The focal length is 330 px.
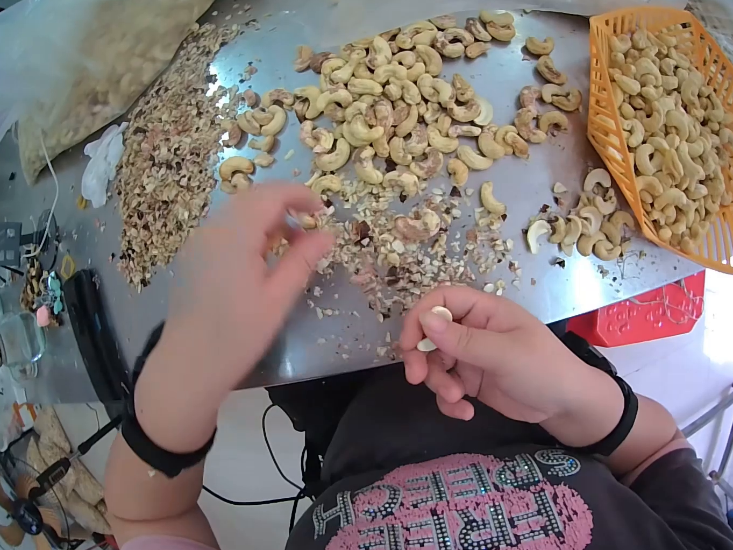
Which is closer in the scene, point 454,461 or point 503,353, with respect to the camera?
point 503,353

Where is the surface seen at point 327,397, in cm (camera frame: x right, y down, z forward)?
(-5.1, 15.2, 39.3)

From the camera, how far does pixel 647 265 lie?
209 millimetres

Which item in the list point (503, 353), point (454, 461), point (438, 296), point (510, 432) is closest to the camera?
point (503, 353)

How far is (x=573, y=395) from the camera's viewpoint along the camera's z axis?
0.155 metres

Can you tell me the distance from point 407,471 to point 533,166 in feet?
0.818

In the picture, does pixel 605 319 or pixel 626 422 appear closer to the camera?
pixel 626 422

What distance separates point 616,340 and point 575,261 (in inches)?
13.60

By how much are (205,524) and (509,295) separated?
1.096ft

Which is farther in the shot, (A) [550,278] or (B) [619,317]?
(B) [619,317]

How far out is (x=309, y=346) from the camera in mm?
259

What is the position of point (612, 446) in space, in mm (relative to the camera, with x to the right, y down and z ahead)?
(179, 128, 170)

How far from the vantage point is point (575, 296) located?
8.81 inches

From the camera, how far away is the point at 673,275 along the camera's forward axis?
8.06 inches

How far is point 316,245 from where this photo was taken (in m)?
0.183

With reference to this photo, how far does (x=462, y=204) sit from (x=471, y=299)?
0.255 feet

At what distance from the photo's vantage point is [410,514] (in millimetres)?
173

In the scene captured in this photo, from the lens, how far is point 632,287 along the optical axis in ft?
0.702

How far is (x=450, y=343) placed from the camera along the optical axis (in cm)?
17.0

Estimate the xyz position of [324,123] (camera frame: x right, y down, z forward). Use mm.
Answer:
(-34, -117, 236)

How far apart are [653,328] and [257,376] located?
60.7 centimetres

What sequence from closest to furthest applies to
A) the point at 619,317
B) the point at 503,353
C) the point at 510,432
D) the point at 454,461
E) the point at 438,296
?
the point at 503,353, the point at 438,296, the point at 454,461, the point at 510,432, the point at 619,317

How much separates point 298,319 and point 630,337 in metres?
0.527
